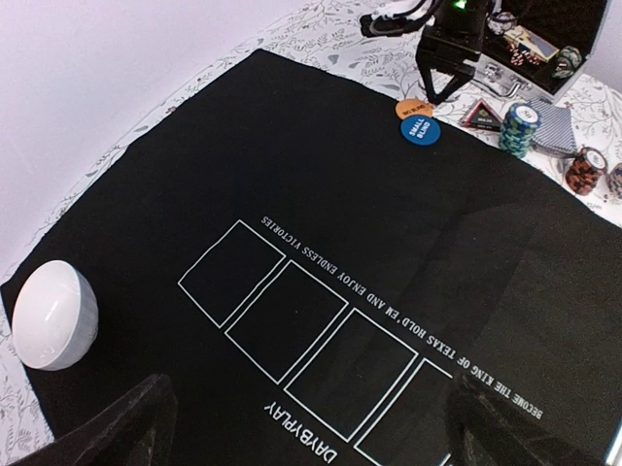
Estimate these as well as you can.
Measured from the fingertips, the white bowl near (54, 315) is 35.4 cm away.
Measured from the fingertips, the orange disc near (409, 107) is 39.0 cm away.
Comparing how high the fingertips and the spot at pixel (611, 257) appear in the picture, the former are lower.
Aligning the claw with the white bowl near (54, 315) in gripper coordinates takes 28.9 cm to the left and 12.8 cm down.
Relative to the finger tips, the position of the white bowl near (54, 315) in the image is higher.
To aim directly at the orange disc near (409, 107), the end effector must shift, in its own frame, up.
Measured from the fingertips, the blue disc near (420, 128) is 35.4 cm away.
